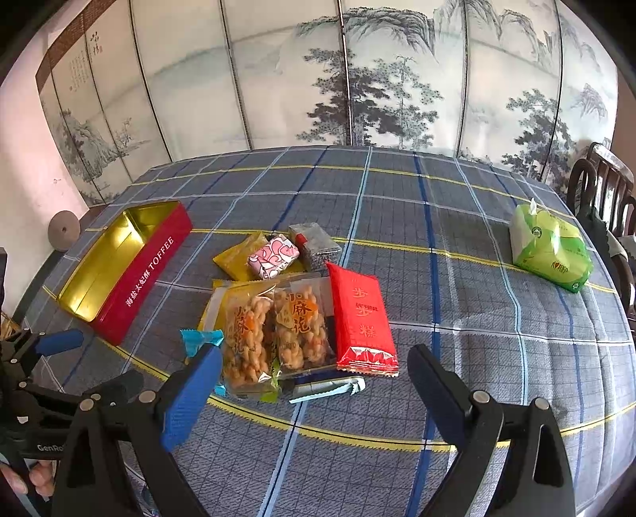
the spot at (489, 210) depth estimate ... 32.2 centimetres
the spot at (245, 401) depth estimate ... 17.9 centimetres
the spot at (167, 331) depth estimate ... 23.2 centimetres
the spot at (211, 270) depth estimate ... 28.7 centimetres
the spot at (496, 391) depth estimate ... 15.1 centimetres
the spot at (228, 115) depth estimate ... 91.5 centimetres
